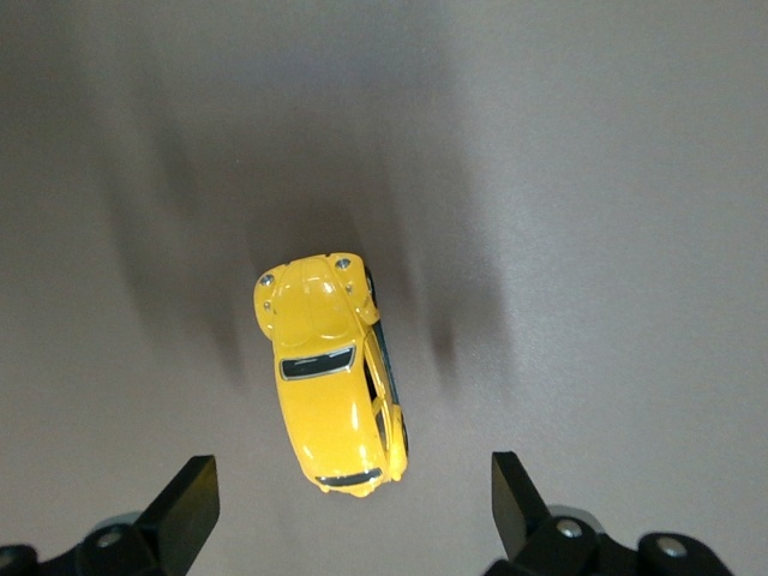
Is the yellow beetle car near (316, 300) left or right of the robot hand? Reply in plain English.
The yellow beetle car near (316, 300) lies to the gripper's left.

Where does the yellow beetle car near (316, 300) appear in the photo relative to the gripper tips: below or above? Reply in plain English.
In the photo, the yellow beetle car near (316, 300) is above the gripper tips.

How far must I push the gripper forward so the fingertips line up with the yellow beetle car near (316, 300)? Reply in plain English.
For the fingertips to be even with the yellow beetle car near (316, 300), the arm must advance 0.4 in.

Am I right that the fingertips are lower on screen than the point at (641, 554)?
No.

